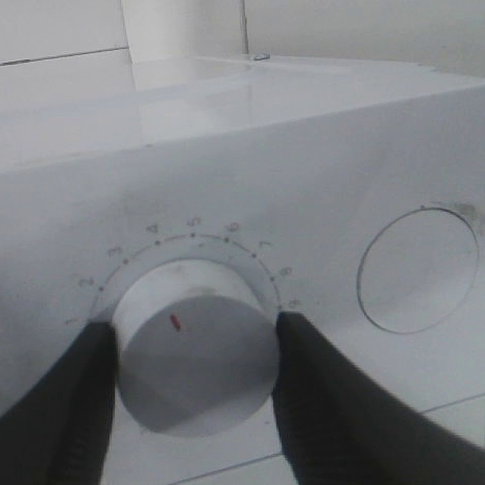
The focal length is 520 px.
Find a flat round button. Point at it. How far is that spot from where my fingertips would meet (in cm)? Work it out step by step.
Where the fingertips would meet: pixel (202, 397), depth: about 11.6 cm
Flat round button: pixel (419, 267), depth: about 13.7 cm
Forward = object depth - fingertip depth = 13.7 - 11.6 = 2.1 cm
Right of the fingertips: about 5.8 cm
Down from the fingertips: about -2.7 cm
Straight-line distance = sqrt(forward^2 + right^2 + down^2) = sqrt(2.1^2 + 5.8^2 + (-2.7)^2) = 6.7 cm
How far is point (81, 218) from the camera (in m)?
0.117
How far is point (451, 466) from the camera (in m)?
0.064
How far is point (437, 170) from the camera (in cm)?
13.1
